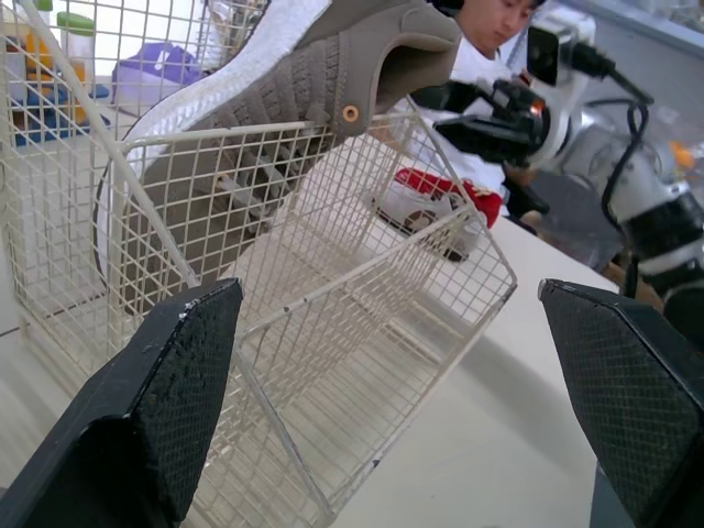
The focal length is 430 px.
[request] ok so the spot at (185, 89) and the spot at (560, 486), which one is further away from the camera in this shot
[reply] Looks like the spot at (560, 486).
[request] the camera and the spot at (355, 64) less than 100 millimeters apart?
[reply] No.
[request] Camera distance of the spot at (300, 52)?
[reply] Maybe 223 millimeters.
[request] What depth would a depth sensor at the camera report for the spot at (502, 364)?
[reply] Its depth is about 429 millimeters.
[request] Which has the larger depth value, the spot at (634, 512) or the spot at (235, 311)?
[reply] It would be the spot at (235, 311).
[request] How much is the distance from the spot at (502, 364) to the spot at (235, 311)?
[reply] Approximately 385 millimeters.
